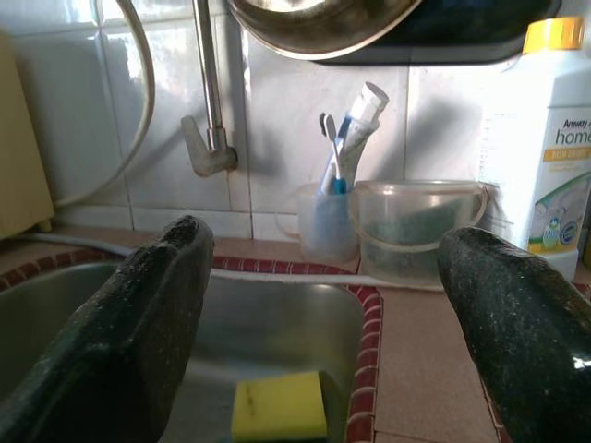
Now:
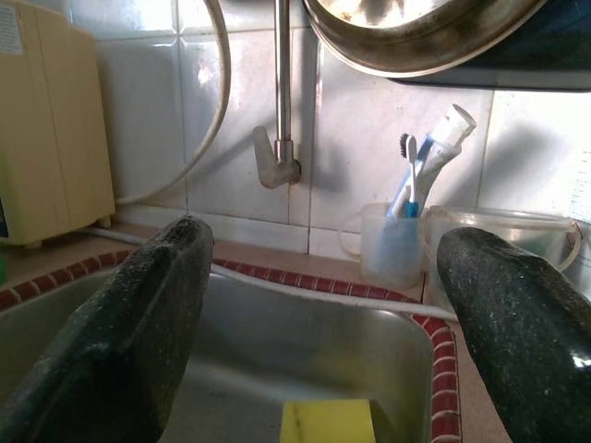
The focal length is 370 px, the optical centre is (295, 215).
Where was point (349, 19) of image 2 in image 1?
[262, 4]
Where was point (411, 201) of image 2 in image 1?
[338, 178]
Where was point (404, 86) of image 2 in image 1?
[327, 67]
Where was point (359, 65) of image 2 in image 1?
[281, 50]
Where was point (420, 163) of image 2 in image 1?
[341, 141]
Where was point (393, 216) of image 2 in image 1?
[324, 194]
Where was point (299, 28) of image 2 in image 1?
[220, 14]
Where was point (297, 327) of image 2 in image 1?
[244, 309]
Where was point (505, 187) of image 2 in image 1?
[427, 158]
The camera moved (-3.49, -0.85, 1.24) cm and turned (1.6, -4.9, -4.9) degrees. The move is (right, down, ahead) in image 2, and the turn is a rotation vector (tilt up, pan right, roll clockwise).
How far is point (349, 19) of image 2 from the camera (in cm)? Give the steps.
In image 1: (262, 4)
Lens distortion: small
Corrected for the turn = (262, 4) rotated by (-1.6, 4.9, 4.9) degrees = (311, 17)
Parallax in x = 311 - 349 = -38 px
Pixels from centre = 311 - 295 = 16 px
Depth = (focal length * move right - pixels from centre * move ahead) / parallax = (370 * (-3.49) - 16 * 1.24) / (-38) = (-1291.3 - 19.84) / (-38) = -1311.14 / (-38) = 34.5 cm
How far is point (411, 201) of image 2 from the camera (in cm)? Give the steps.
In image 1: (338, 178)
Lens distortion: small
Corrected for the turn = (338, 178) rotated by (-1.6, 4.9, 4.9) degrees = (373, 193)
Parallax in x = 373 - 411 = -38 px
Pixels from centre = 373 - 295 = 78 px
Depth = (focal length * move right - pixels from centre * move ahead) / parallax = (370 * (-3.49) - 78 * 1.24) / (-38) = (-1291.3 - 96.72) / (-38) = -1388.02 / (-38) = 36.5 cm
